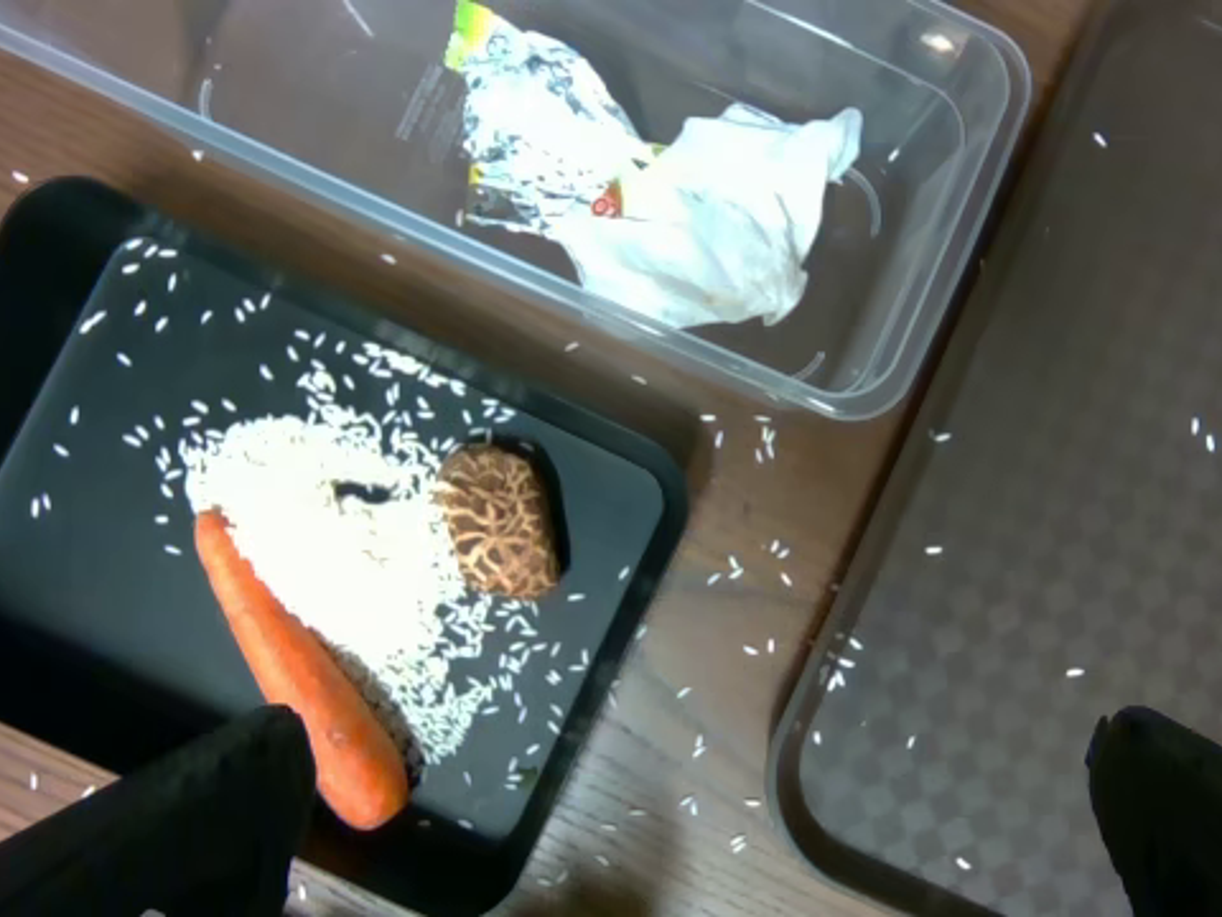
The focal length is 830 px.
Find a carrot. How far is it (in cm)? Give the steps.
Position in the image: (304, 683)
Edge pixels: (203, 513), (387, 819)
Apparent size = √((387 - 203)² + (819 - 513)²) = 357 px
True size ≈ 14.2 cm
Distance = focal length × true size / apparent size = 830 × 14.2 / 357 = 33.0 cm
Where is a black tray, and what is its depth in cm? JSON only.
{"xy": [54, 622], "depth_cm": 32.9}
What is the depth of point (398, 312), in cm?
34.1
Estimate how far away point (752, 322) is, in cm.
33.5
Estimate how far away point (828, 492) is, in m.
0.34
